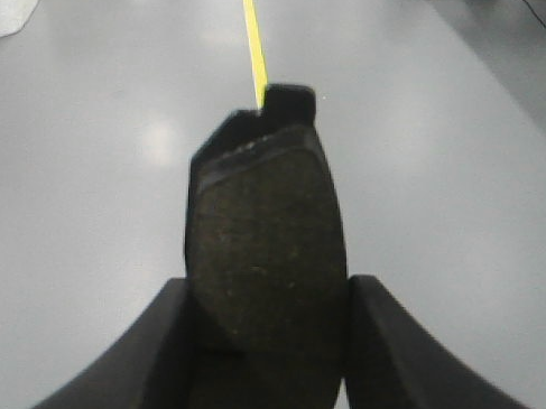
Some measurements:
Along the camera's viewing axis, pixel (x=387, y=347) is 101 mm out.
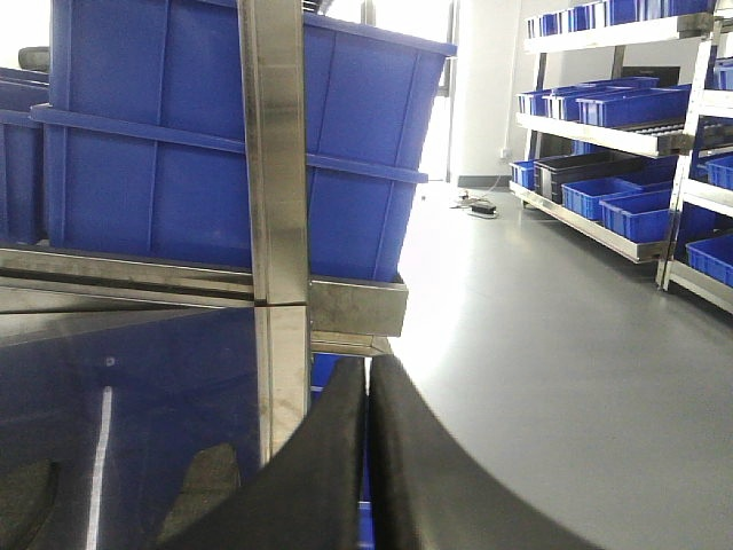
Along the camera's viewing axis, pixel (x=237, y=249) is 734 mm out.
